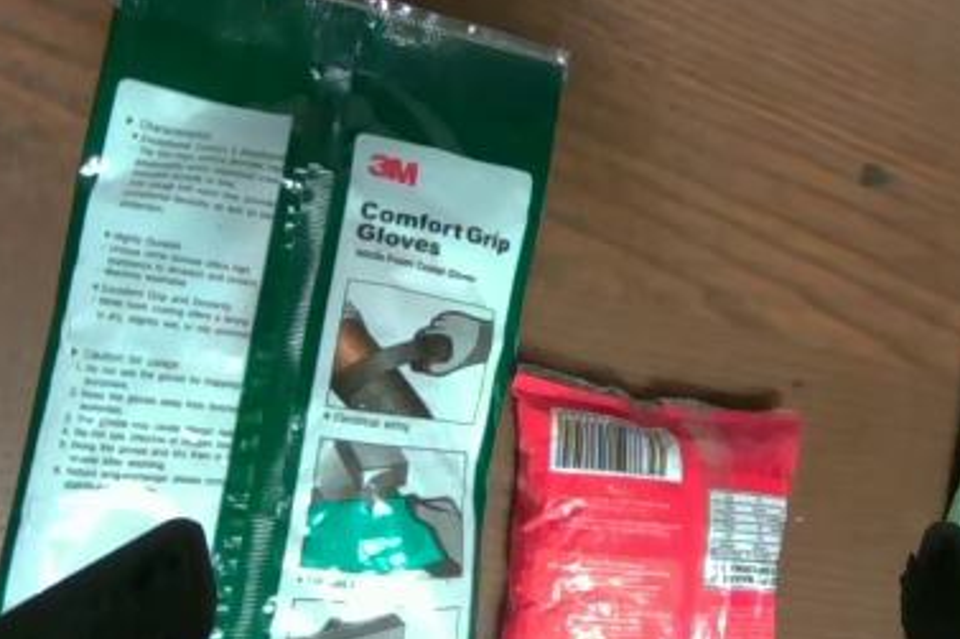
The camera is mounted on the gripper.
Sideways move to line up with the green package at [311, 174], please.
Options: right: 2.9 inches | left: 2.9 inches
left: 2.9 inches
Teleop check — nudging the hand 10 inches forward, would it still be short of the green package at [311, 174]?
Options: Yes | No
No
